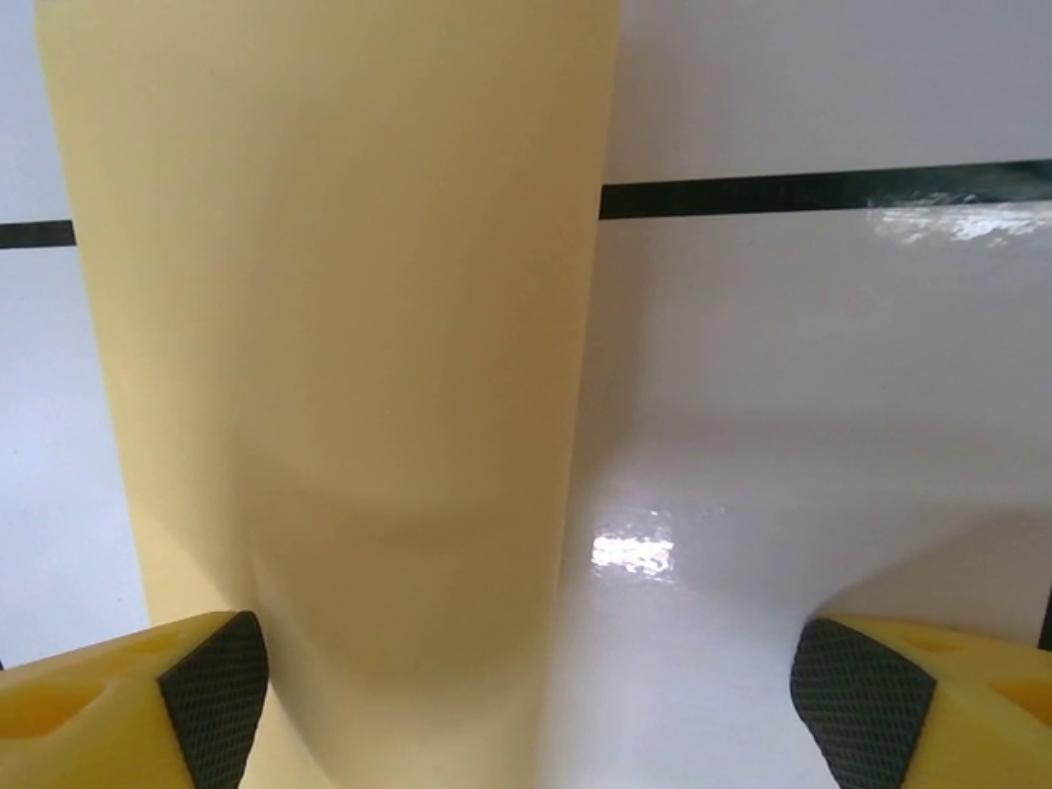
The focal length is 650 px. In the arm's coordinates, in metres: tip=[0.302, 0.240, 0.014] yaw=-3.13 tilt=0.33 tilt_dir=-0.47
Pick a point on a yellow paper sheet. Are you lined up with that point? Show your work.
Yellow paper sheet: at (334, 198)
Going straight down, the gripper lands at: (542, 636)
Gap right in the picture ≈ -0.021 m
Gap up in the picture ≈ 0.061 m
Picture right, in the arm's axes = (cos(yaw), sin(yaw)) = (cos(-3.13), sin(-3.13)) = (-1.000, -0.012)
Picture up, in the arm's axes = (-sin(yaw), cos(yaw)) = (0.012, -1.000)
Move = gap right × picture right + gap up × picture up = -0.021 × (-1.000, -0.012) + 0.061 × (0.012, -1.000) = (0.022, -0.061) m
New position = tip + move = (0.302, 0.240) + (0.022, -0.061) = (0.324, 0.179) m
Distance to move = √(0.022² + (-0.061)²) = 0.065 m
Lined up (within 0.02 m)? 0.065 ≥ 0.02, so no
